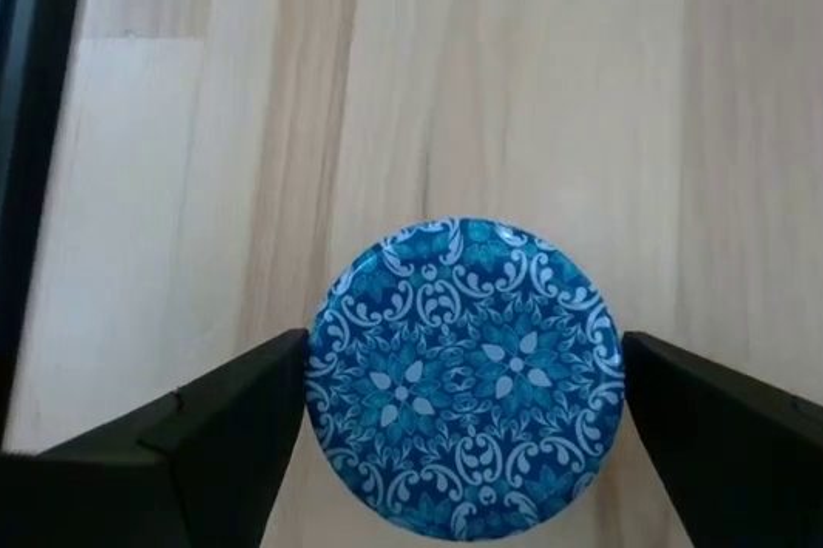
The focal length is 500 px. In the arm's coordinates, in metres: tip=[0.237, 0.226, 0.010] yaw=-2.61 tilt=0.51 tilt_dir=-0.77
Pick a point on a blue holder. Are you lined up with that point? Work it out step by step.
Blue holder: pixel (465, 380)
Where the gripper would land: (473, 354)
Offset right in the picture ~ 0.000 m
Offset up in the picture ~ -0.004 m
Picture right, in the arm's axes = (cos(yaw), sin(yaw)) = (cos(-2.61), sin(-2.61)) = (-0.862, -0.507)
Picture up, in the arm's axes = (-sin(yaw), cos(yaw)) = (0.507, -0.862)
Move = offset right * picture right + offset up * picture up = 0.000 * (-0.862, -0.507) + (-0.004) * (0.507, -0.862) = (-0.002, 0.003) m
Goal = tip + move = (0.237, 0.226) + (-0.002, 0.003) = (0.235, 0.229) m
Distance to move = sqrt((-0.002)**2 + 0.003**2) = 0.004 m
Lined up (within 0.02 m)? 0.004 < 0.02, so yes
